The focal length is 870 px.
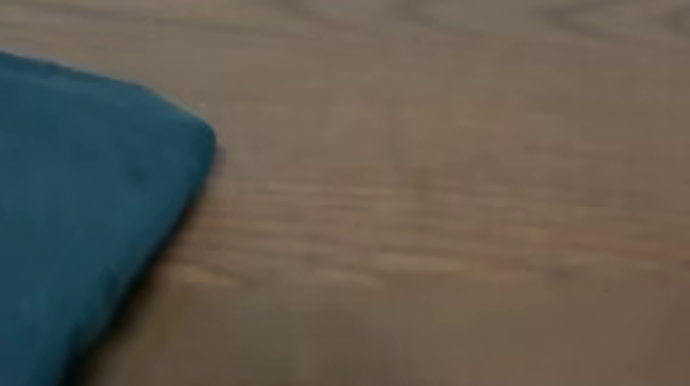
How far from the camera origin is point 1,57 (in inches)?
19.69

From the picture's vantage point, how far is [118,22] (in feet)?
2.013

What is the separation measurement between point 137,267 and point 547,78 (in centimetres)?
29.8

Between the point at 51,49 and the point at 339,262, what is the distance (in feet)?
0.824

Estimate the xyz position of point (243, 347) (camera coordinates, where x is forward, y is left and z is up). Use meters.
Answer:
(0.436, 0.046, -0.074)

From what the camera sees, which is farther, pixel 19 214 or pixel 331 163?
pixel 331 163

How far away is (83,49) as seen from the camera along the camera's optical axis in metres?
0.593

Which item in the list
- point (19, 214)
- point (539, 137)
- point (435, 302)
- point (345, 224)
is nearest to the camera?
point (19, 214)

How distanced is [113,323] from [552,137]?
0.898 ft

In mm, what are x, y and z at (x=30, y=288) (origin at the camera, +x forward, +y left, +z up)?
(380, 122, -38)

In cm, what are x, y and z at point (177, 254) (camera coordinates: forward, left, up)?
(47.7, 8.4, -3.2)

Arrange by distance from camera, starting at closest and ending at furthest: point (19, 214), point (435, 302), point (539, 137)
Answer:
point (19, 214) < point (435, 302) < point (539, 137)

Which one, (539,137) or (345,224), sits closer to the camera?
(345,224)

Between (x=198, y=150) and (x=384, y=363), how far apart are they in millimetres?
153

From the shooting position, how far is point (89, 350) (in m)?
0.437

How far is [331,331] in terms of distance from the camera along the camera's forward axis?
0.441 metres

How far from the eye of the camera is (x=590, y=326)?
438mm

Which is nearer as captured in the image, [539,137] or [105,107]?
[105,107]

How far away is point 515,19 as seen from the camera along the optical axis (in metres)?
0.624

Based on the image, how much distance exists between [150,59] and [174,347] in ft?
0.729

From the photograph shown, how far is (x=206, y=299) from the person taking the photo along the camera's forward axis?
0.456 m

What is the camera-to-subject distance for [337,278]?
46.4cm

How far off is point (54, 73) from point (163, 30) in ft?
0.409
